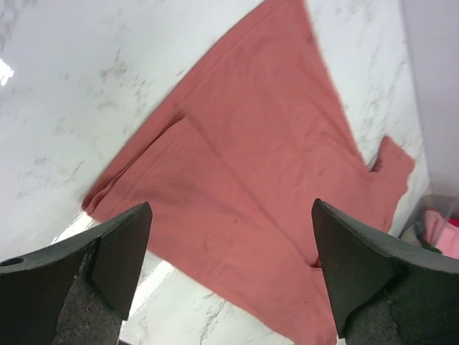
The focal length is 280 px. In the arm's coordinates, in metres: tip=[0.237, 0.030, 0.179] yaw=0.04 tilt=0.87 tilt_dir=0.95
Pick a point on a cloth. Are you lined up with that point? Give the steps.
Cloth: pixel (232, 161)
Going straight down, the gripper lands at: (131, 160)
Error right in the image ~ 0.127 m
Error up in the image ~ -0.016 m
Image right, in the arm's axes = (cos(yaw), sin(yaw)) = (cos(0.04), sin(0.04)) = (0.999, 0.040)
Image up, in the arm's axes = (-sin(yaw), cos(yaw)) = (-0.040, 0.999)
Move = error right * image right + error up * image up = 0.127 * (0.999, 0.040) + (-0.016) * (-0.040, 0.999) = (0.128, -0.011) m
Target = tip + move = (0.237, 0.030) + (0.128, -0.011) = (0.365, 0.019) m
Distance to move = sqrt(0.128**2 + (-0.011)**2) = 0.128 m
Lined up (within 0.02 m)? 0.128 >= 0.02, so no
